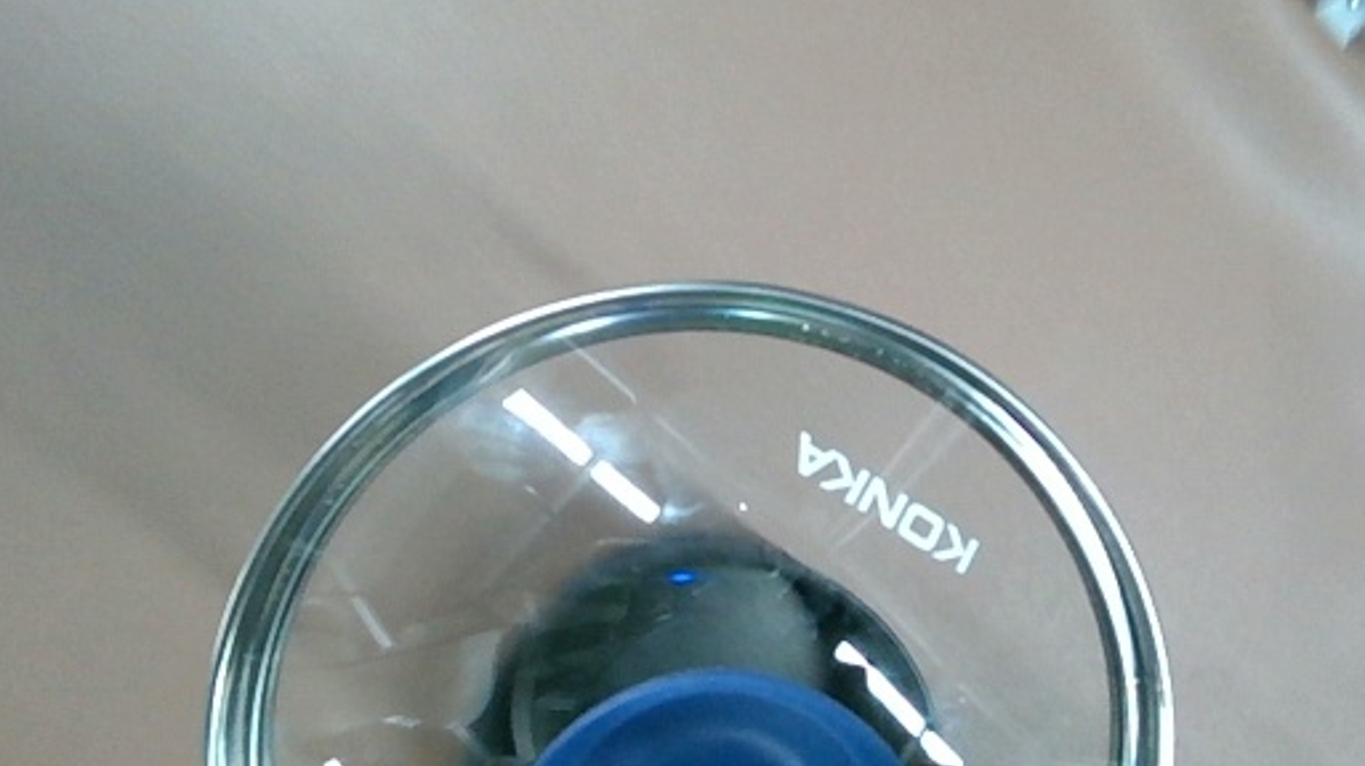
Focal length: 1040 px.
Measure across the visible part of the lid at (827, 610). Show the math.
Actual size ≈ 16.1 cm
Endpoints: (230, 610), (1150, 610)
Size in the image = 1150 - 230 = 920 px
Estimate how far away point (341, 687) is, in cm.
26.3
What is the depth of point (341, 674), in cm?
26.5
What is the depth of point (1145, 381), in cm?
45.5
